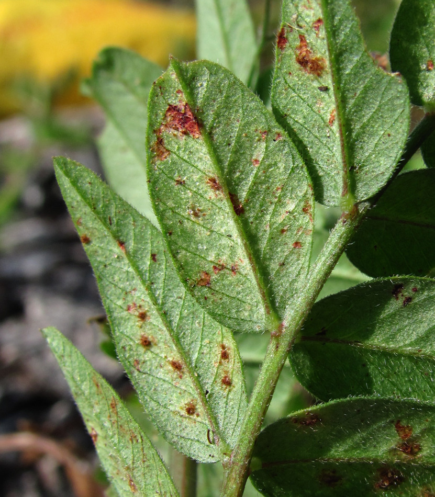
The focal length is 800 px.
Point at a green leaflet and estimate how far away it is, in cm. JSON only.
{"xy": [157, 323], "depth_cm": 5.4}
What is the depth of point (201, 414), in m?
0.053
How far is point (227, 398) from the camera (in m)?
0.053
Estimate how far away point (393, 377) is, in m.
0.051
